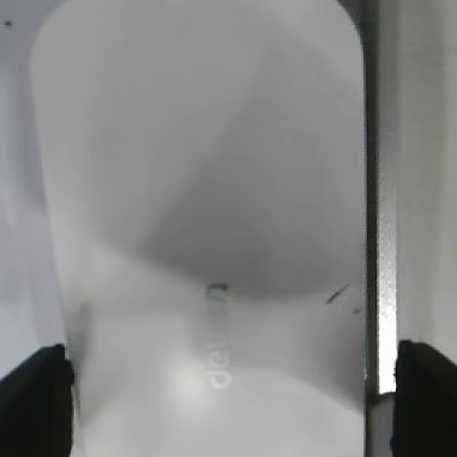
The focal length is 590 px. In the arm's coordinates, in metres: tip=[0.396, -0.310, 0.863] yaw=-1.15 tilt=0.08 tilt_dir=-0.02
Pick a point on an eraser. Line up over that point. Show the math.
Eraser: pixel (204, 268)
Where the gripper would land: (230, 382)
Offset right in the image: about -0.005 m
Offset up in the image: about 0.025 m
Image right, in the arm's axes = (cos(yaw), sin(yaw)) = (cos(-1.15), sin(-1.15)) = (0.408, -0.913)
Image up, in the arm's axes = (-sin(yaw), cos(yaw)) = (0.913, 0.408)
Move = offset right * image right + offset up * image up = -0.005 * (0.408, -0.913) + 0.025 * (0.913, 0.408) = (0.021, 0.015) m
Goal = tip + move = (0.396, -0.310) + (0.021, 0.015) = (0.417, -0.295) m
Length of the move = sqrt(0.021^2 + 0.015^2) = 0.026 m
Already lined up (within 0.02 m)? 0.026 >= 0.02, so no
